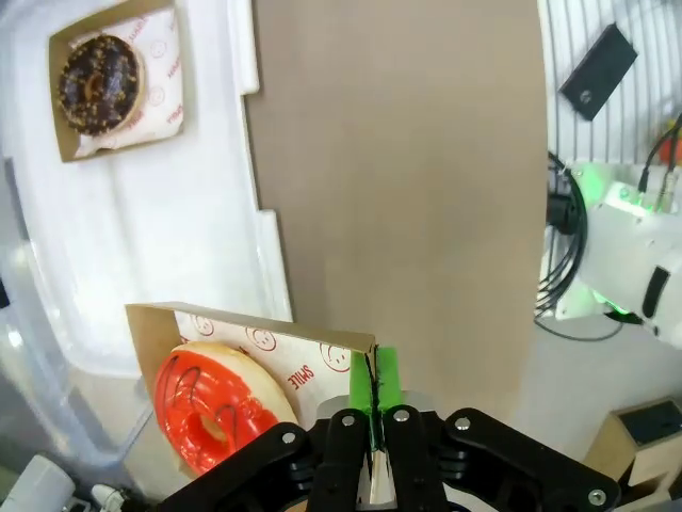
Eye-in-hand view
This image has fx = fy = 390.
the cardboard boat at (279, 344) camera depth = 16cm
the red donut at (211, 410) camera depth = 16cm
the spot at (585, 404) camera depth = 151cm
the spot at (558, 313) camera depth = 51cm
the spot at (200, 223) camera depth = 33cm
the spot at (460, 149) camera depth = 31cm
